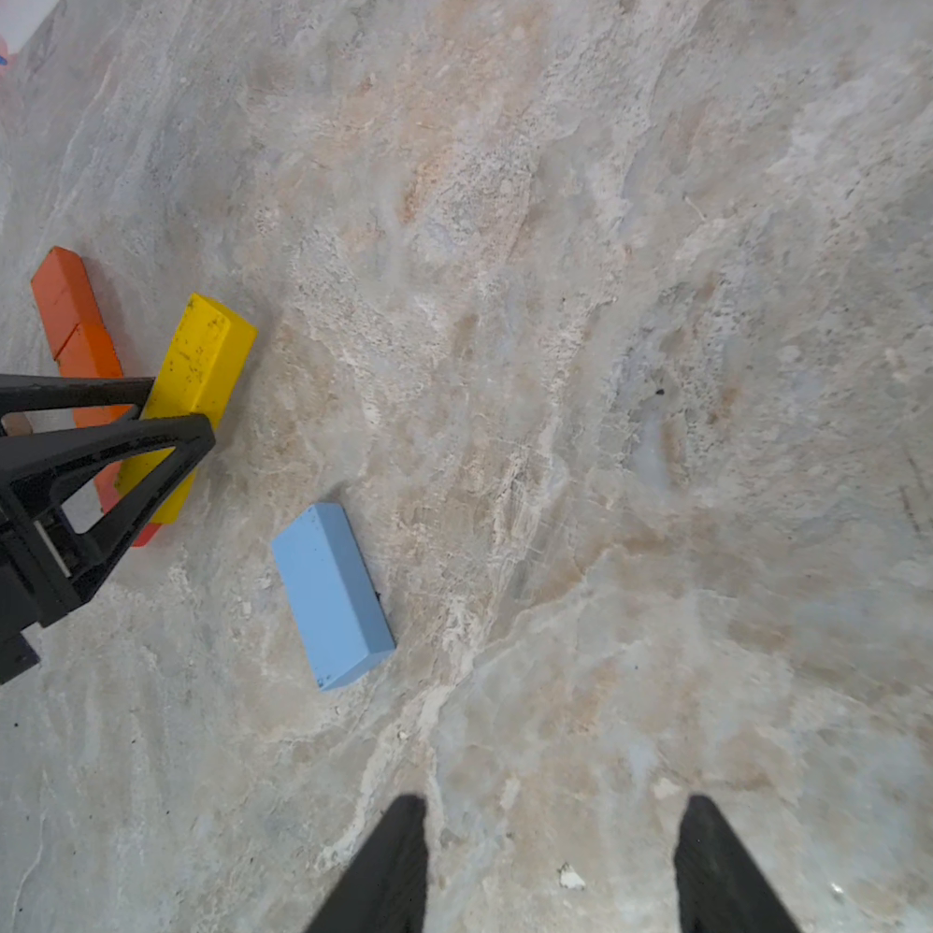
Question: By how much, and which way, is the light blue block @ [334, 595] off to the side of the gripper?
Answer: Probably 8.5 cm left.

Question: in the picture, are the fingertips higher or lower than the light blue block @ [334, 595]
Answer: In the picture, the fingertips appear lower than the light blue block @ [334, 595].

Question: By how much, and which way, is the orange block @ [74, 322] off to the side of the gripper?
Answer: Probably 26.7 cm left.

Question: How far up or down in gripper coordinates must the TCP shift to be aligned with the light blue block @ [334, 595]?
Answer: Move the gripper 5.5 cm down.

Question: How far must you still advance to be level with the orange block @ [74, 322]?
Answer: I'd say 27.7 cm.

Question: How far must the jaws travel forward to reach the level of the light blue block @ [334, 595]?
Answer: It's 12.7 cm.

